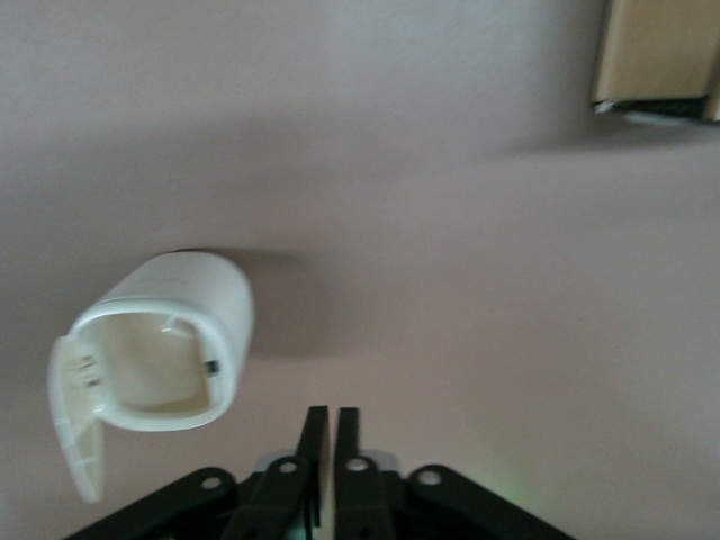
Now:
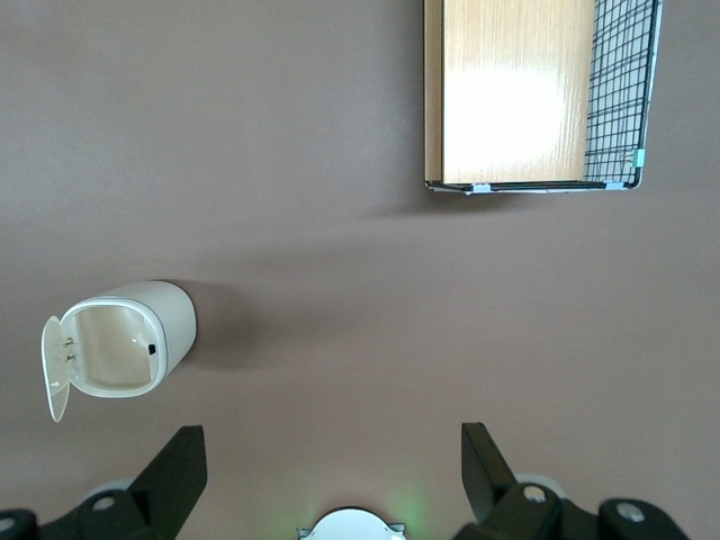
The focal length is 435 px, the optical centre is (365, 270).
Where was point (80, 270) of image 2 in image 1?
[79, 237]
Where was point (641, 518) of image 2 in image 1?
on the gripper
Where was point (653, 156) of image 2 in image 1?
out of view
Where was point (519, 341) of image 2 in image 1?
[675, 315]
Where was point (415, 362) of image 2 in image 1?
[539, 343]
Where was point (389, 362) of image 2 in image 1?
[506, 344]
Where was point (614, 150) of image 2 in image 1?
out of view
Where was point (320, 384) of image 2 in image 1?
[415, 371]
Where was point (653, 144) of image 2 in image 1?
out of view
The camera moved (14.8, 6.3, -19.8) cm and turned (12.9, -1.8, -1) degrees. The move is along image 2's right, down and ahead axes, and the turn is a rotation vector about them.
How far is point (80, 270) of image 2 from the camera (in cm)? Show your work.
Match in image 1: (79, 237)
Lens distortion: small
Without the rotation = (79, 237) rotated by (-12.9, 1.8, 1) degrees = (96, 330)
Disparity in y = 330 − 270 = 60 px
Pixels from centre = 330 − 270 = 60 px
Depth = (focal length × move down − pixels from centre × move ahead) / disparity = (435 × 6.3 − 60 × (-19.8)) / 60 = (2740.5 − (-1188)) / 60 = 3928.5 / 60 = 65.5 cm
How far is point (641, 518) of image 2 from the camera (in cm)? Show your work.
Match in image 1: it moves with the camera, so can't triangulate
Depth ≈ 8.4 cm
